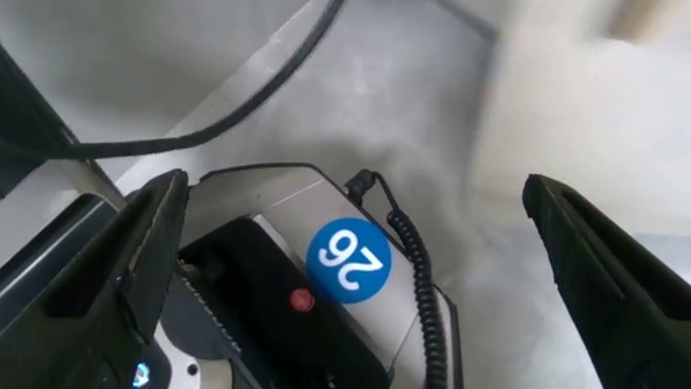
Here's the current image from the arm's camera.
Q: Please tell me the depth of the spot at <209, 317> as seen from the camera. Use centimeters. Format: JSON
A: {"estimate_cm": 36.2}
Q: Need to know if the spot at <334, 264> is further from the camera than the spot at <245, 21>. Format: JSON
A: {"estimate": false}
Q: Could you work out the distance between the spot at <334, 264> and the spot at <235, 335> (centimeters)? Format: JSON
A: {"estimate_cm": 18.8}
